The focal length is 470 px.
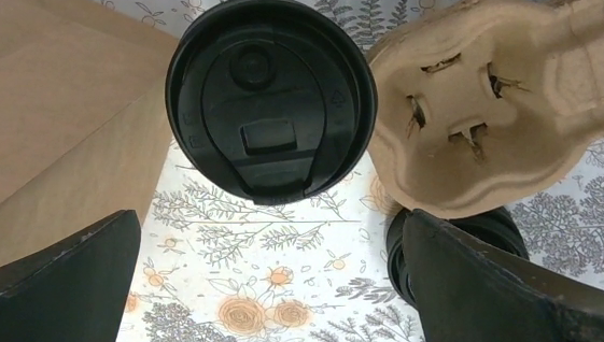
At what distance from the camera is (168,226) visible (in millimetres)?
358

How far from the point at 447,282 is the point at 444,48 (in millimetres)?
144

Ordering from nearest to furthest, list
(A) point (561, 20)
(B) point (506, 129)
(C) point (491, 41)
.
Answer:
(A) point (561, 20) → (C) point (491, 41) → (B) point (506, 129)

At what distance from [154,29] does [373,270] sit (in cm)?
23.4

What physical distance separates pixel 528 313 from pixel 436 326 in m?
0.046

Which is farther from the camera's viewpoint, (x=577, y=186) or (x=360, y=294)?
(x=360, y=294)

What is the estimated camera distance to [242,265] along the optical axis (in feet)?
1.210

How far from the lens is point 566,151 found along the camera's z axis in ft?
0.797

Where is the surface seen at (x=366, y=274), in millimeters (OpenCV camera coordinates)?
(49, 80, 364)

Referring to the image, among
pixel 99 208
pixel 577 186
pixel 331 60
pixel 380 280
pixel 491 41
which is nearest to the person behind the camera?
pixel 331 60

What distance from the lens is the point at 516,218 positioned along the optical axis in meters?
0.334

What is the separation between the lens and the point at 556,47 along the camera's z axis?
22.4 centimetres

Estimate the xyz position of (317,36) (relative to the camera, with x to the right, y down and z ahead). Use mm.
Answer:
(5, -50, 173)

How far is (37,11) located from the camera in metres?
0.235

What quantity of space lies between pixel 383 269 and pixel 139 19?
0.250 m

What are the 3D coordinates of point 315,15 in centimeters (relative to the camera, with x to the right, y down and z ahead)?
(0.5, -5.9, 17.5)

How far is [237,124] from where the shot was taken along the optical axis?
0.608 feet

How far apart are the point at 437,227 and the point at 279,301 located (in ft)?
0.917

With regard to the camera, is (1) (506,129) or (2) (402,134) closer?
(2) (402,134)

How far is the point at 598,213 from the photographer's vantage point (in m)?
0.328

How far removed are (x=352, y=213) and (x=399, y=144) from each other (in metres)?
0.105

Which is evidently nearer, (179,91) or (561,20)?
(179,91)

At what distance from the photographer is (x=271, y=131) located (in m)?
0.186
